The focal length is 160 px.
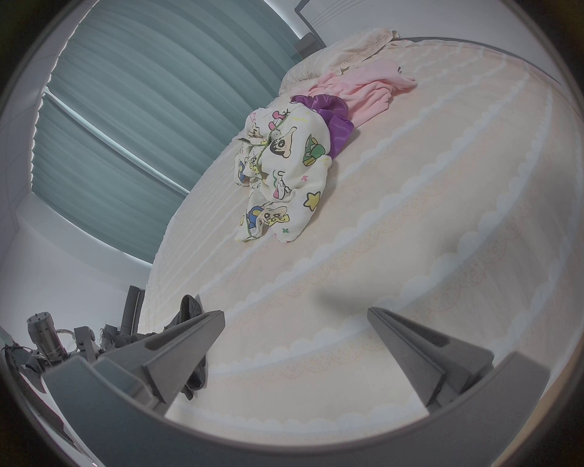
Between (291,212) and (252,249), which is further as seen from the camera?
(252,249)

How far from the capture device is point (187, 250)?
1.580 ft

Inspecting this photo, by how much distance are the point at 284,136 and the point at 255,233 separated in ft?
0.481

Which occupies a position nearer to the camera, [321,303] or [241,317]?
[321,303]

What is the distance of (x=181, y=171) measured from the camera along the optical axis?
1.325 metres

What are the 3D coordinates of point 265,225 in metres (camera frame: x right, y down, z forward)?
(-0.041, -0.014, 0.248)

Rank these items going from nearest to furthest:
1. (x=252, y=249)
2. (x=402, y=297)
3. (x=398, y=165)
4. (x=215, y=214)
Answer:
(x=402, y=297)
(x=398, y=165)
(x=252, y=249)
(x=215, y=214)

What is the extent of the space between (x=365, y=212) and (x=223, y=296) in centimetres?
24.6

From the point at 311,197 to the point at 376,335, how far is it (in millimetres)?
146

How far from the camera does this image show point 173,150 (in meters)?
1.161

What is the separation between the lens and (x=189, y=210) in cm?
79.4

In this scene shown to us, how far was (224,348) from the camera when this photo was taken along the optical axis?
0.621 feet

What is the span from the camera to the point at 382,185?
0.153 metres

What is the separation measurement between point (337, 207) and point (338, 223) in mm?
21

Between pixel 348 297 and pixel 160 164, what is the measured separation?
187.3 cm

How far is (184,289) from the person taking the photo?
36.3cm

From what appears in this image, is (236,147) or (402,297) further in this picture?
(236,147)

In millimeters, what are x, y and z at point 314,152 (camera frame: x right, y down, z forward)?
(30, -106, 191)

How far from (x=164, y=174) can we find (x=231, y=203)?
1547mm

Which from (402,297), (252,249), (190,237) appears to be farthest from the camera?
(190,237)

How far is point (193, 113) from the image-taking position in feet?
3.327

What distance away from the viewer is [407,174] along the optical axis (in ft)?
0.452

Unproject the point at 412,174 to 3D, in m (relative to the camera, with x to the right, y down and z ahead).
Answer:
(0.127, -0.062, 0.134)
